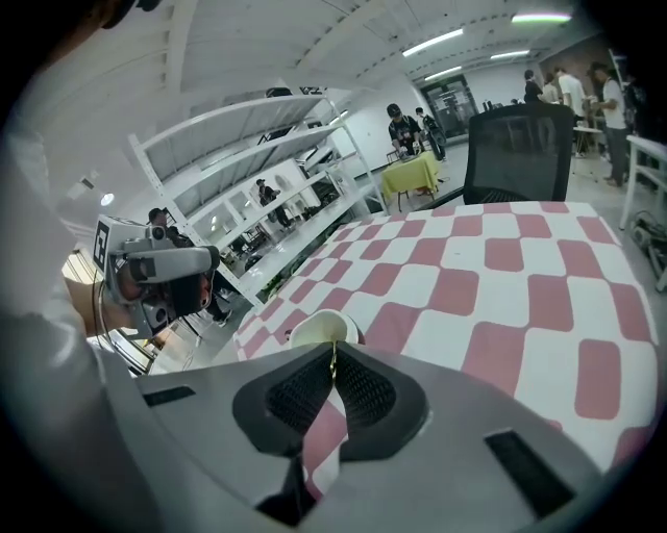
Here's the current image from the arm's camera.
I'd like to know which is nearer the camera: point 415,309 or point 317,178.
point 415,309
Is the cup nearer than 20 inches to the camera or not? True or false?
true
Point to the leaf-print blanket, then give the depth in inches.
not in frame
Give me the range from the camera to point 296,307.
around 15.0 inches
